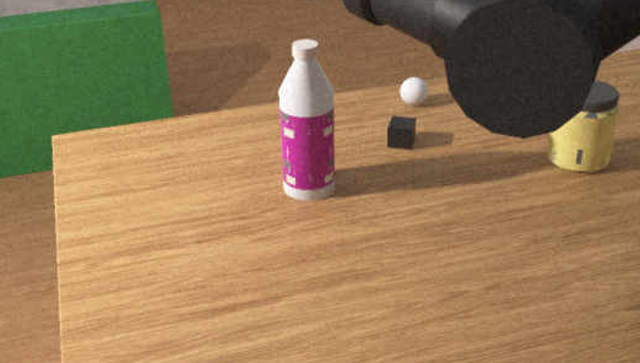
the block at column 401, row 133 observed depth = 1.10 m.
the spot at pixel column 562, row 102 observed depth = 0.58 m.
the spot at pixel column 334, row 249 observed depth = 0.92 m.
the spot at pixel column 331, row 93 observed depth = 0.95 m.
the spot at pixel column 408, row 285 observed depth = 0.86 m.
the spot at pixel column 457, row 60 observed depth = 0.59 m.
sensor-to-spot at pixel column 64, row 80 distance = 2.66 m.
